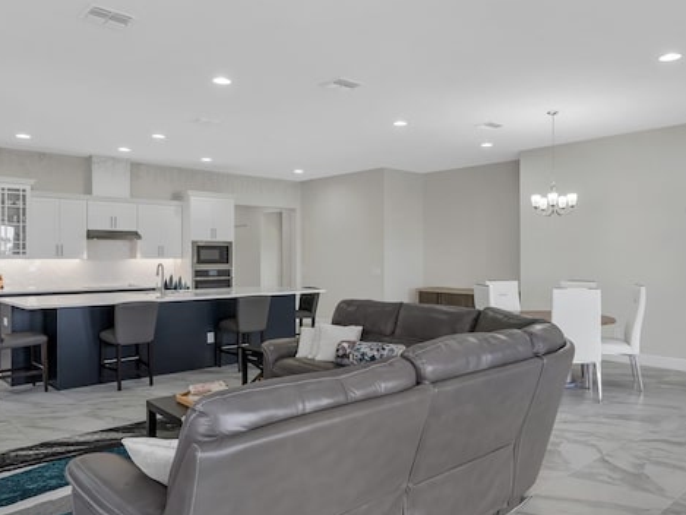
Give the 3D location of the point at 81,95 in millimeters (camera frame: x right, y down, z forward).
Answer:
(-2327, -1444, 5181)

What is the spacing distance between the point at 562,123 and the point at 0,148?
23.2 feet

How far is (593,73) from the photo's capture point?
433 centimetres

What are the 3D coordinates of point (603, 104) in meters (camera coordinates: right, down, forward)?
(2.48, -1.46, 5.19)

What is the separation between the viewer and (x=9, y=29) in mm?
3726

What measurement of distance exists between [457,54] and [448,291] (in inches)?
208

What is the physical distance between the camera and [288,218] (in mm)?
10988

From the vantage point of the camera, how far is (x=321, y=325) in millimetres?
4870

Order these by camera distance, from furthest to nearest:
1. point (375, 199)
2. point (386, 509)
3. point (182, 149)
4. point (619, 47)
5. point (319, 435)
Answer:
point (375, 199)
point (182, 149)
point (619, 47)
point (386, 509)
point (319, 435)

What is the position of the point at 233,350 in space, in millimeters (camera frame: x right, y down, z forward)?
(-1285, 1098, 6724)

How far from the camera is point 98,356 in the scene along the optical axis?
5.87m

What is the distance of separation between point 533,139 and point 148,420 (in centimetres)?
542

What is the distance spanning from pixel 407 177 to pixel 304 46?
19.1ft

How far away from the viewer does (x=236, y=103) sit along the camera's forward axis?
5377mm

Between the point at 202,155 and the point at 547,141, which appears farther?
the point at 202,155

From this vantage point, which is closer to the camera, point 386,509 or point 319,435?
point 319,435

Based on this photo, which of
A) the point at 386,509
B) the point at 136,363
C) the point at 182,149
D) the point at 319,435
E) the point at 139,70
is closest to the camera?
the point at 319,435

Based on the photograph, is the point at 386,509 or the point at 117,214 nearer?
the point at 386,509

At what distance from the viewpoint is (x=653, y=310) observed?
6.19 metres

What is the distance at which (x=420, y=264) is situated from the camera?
31.9 feet

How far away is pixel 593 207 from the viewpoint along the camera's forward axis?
673 cm

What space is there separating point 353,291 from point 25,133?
5248mm

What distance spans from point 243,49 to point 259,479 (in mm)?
3207
